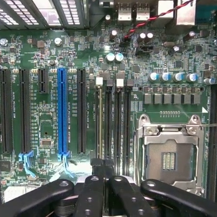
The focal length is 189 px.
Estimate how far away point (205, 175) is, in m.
0.210
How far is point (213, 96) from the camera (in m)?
0.200
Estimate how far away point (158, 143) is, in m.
0.205
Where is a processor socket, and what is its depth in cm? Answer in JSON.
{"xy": [169, 153], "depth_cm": 20.6}
